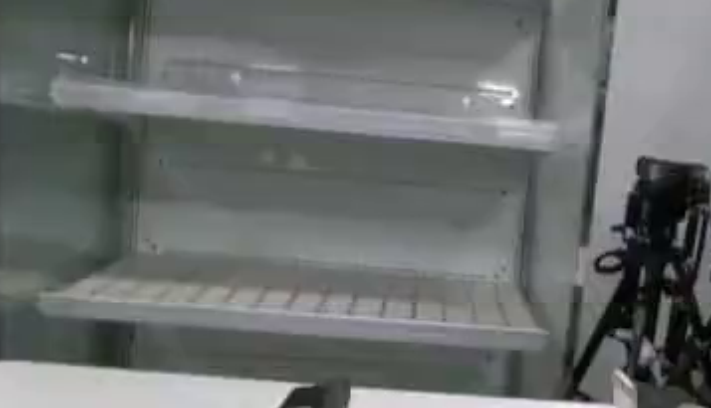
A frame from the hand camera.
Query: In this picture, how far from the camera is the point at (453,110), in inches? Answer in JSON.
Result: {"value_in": 60}
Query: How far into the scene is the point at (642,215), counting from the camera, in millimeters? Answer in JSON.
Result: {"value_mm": 1309}
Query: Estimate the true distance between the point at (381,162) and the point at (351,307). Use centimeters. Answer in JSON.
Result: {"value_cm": 41}
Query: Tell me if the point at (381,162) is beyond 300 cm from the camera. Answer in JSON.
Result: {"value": false}
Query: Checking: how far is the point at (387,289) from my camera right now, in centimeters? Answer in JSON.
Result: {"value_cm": 136}
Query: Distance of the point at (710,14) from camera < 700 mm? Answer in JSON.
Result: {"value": false}
